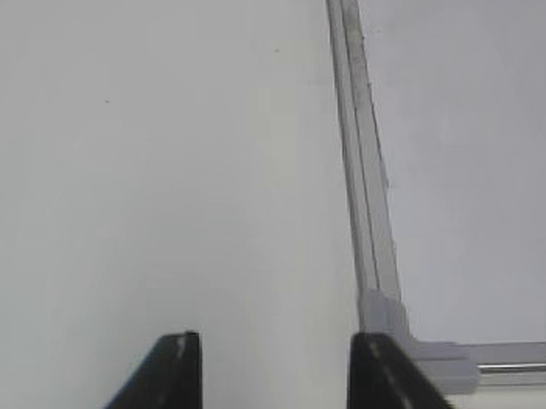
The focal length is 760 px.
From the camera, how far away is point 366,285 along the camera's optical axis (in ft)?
1.220

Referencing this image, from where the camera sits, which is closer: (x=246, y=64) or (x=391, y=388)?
(x=391, y=388)

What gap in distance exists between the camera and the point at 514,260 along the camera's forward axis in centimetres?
37.8

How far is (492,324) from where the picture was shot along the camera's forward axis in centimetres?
35.8

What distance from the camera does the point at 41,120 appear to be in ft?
1.485

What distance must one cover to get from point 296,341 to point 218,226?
7.7cm

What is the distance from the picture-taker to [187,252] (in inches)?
15.44

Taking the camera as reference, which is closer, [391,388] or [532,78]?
[391,388]

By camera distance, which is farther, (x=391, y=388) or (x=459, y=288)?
(x=459, y=288)

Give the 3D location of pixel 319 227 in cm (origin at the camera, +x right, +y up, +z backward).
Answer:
(2.4, -1.2, -39.8)

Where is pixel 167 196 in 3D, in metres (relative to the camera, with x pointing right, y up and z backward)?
(-0.058, 0.004, -0.414)

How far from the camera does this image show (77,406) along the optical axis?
34.6cm

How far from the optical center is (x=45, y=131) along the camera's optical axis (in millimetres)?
447

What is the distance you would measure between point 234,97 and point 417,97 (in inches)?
4.23

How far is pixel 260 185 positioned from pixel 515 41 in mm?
184

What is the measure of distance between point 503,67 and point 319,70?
10.7cm

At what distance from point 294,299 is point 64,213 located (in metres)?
0.135

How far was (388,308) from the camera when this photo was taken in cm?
36.2

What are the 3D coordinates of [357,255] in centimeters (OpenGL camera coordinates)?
(4.2, -2.6, -38.5)

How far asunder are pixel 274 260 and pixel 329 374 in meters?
0.066

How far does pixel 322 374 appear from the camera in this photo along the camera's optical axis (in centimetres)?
35.1
